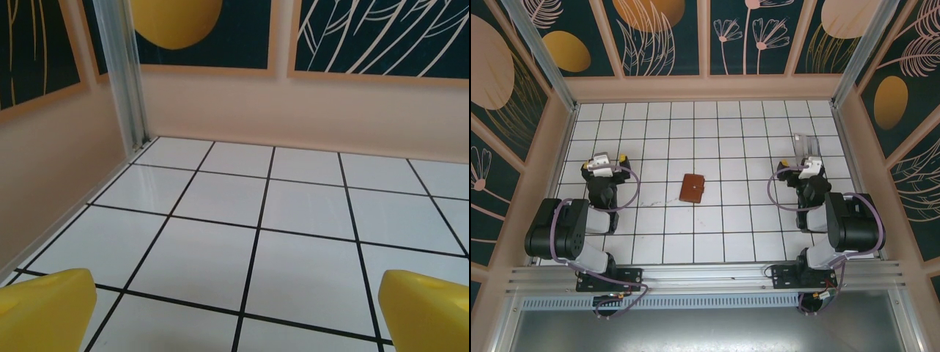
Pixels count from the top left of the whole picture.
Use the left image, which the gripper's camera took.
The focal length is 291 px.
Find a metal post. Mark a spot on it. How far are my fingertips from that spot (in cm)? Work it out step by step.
Where the fingertips would meet: at (237, 283), depth ≈ 9.4 cm
Metal post: at (126, 80), depth ≈ 47.6 cm
Ahead = object depth - fingertip depth = 47.6 - 9.4 = 38.2 cm
Right of the fingertips ≈ -17.7 cm
Down from the fingertips ≈ -19.5 cm
Distance = √(ahead² + right² + down²) = √(38.2² + (-17.7)² + (-19.5)²) = 46.4 cm
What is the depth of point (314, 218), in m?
0.318
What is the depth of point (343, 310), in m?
0.225
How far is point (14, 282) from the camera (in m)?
0.248
